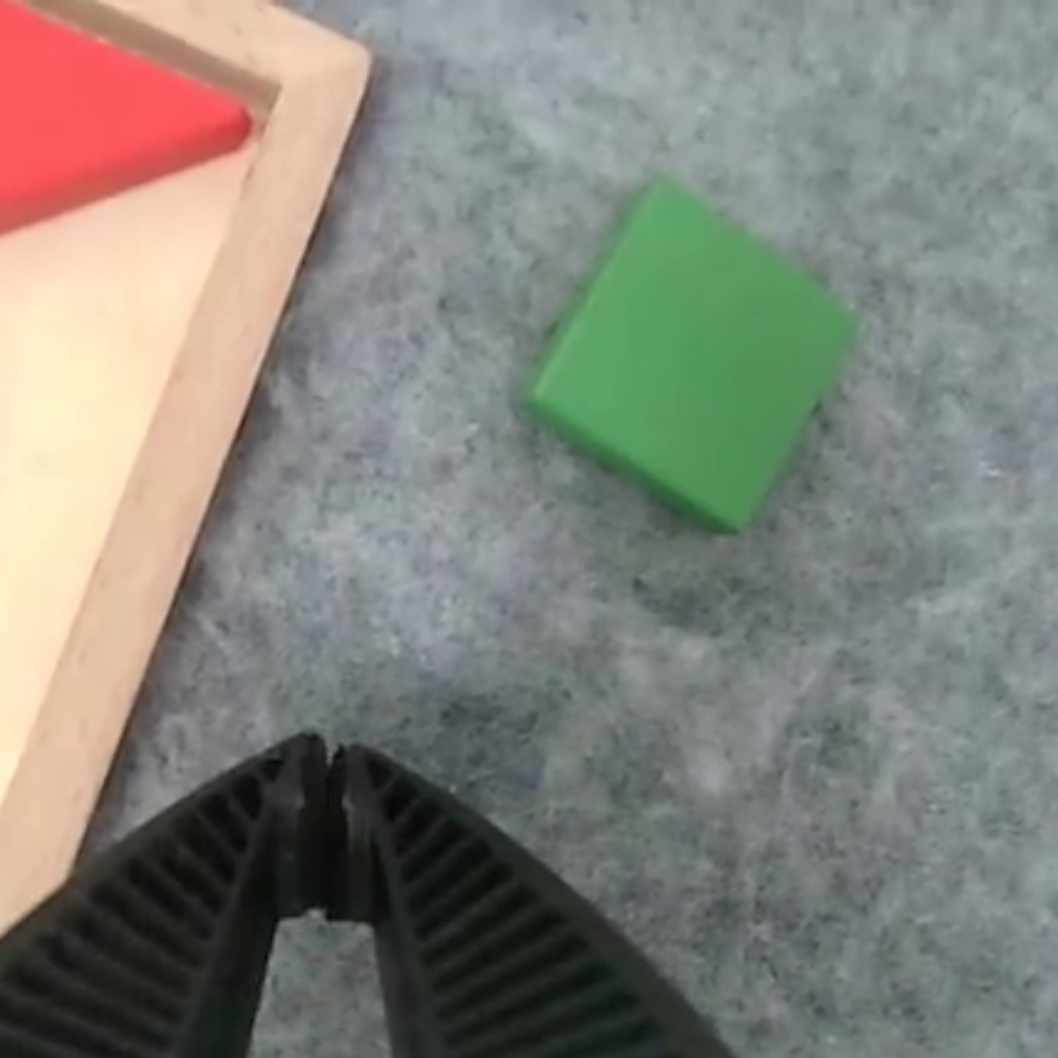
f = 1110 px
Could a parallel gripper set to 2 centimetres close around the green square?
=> No.
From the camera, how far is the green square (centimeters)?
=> 15.3
